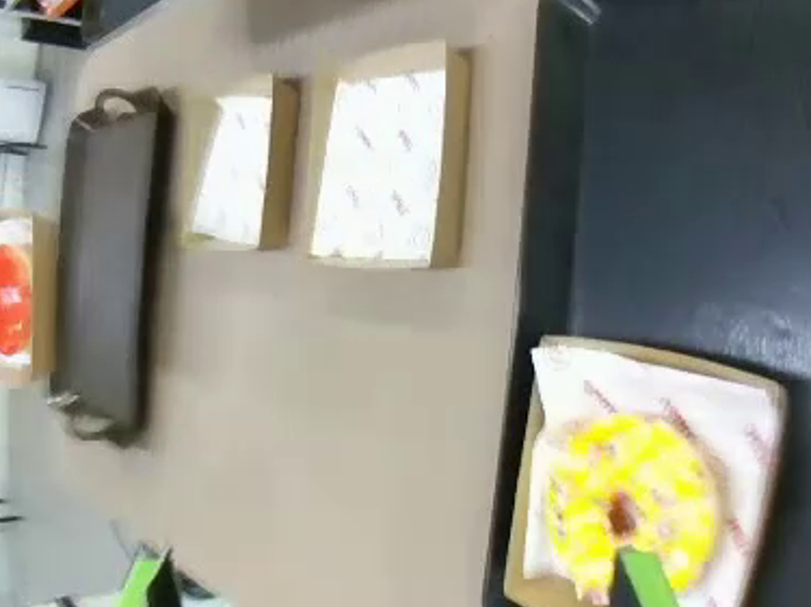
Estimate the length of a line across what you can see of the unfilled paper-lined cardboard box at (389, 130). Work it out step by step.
True span ≈ 15.1 cm
Edges: (389, 50), (389, 266)
Span in the image = 266 − 50 = 216 px
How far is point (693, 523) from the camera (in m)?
0.333
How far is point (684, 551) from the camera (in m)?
0.334
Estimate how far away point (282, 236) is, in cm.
62.9
